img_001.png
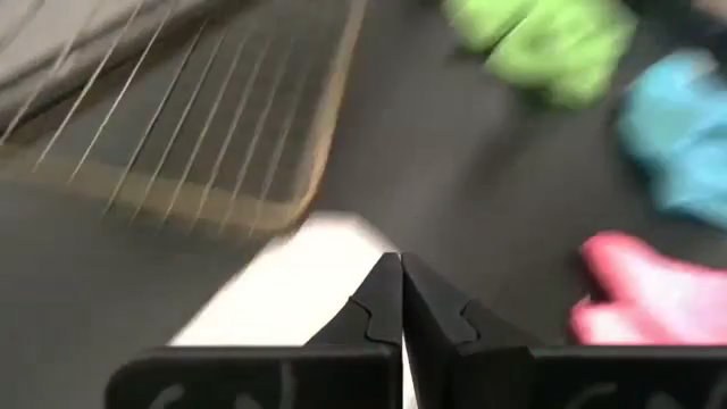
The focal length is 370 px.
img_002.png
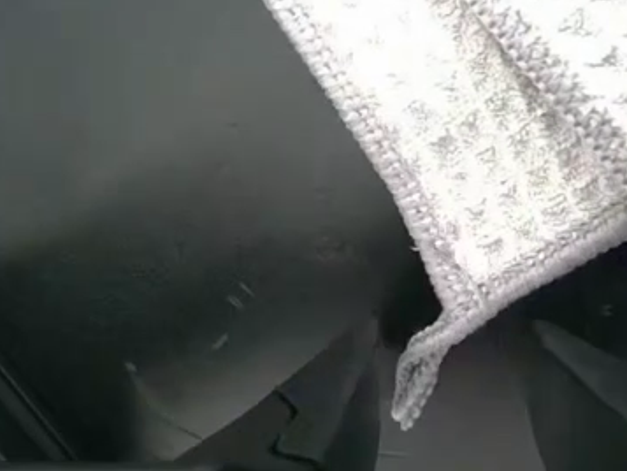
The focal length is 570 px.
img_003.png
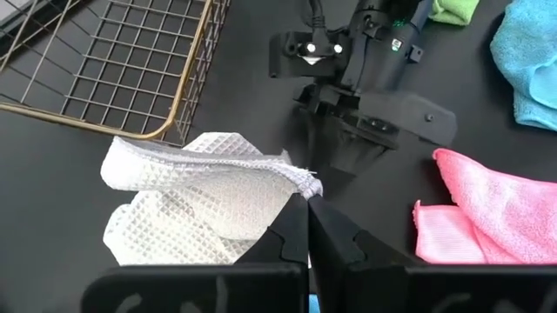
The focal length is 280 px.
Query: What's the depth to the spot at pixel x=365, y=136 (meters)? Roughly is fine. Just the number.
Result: 0.21
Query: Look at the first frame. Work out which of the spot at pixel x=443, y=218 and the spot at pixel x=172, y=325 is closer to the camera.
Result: spot at pixel x=172, y=325
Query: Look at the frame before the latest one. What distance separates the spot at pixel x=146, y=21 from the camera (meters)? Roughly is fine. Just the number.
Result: 0.11
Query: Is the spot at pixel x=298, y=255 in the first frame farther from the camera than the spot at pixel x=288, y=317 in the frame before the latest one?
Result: yes
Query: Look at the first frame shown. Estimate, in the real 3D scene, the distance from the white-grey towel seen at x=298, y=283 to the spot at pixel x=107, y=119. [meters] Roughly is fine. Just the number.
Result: 0.25
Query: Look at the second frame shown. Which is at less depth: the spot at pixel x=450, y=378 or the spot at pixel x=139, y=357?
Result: spot at pixel x=450, y=378
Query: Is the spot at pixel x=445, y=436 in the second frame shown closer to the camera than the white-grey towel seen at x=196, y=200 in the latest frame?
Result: yes
